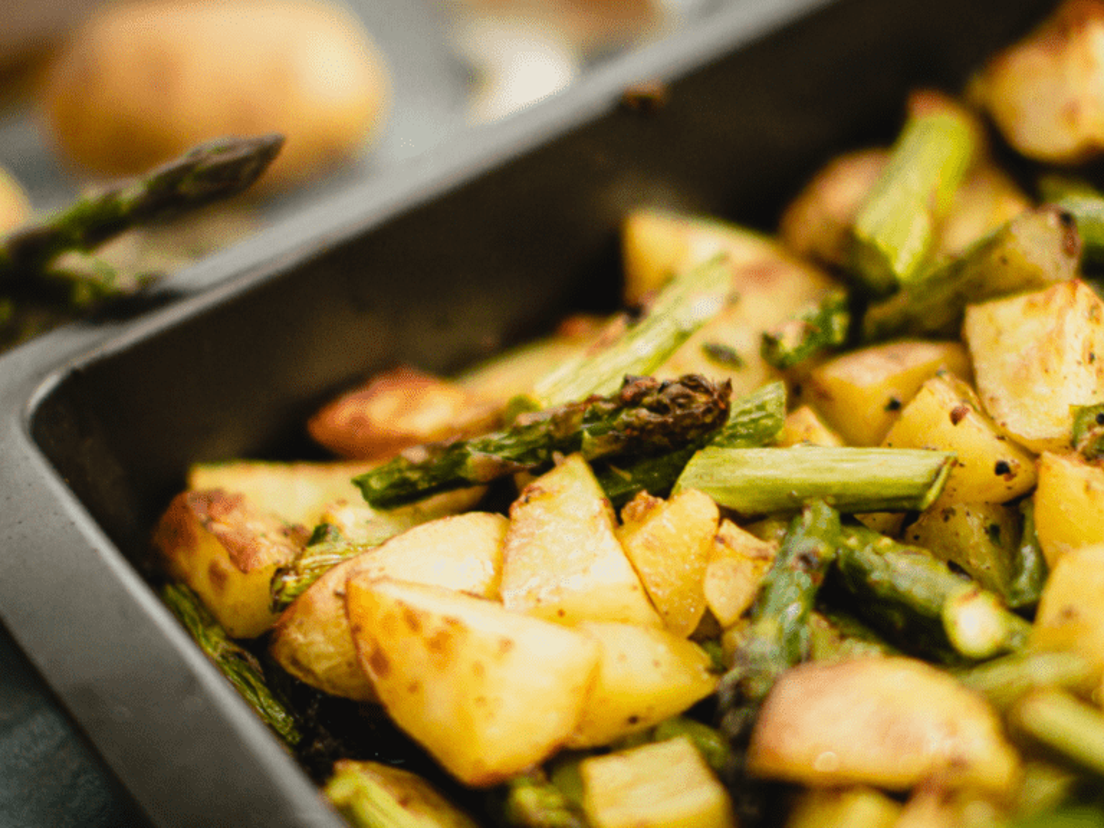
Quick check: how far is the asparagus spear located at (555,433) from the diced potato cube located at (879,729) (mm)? 63 millimeters
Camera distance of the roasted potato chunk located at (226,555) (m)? 0.146 meters
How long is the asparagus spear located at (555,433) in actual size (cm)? 5.5 centimeters
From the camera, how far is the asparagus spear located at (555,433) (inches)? 6.0 inches
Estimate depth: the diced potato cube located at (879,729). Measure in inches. 4.3 inches
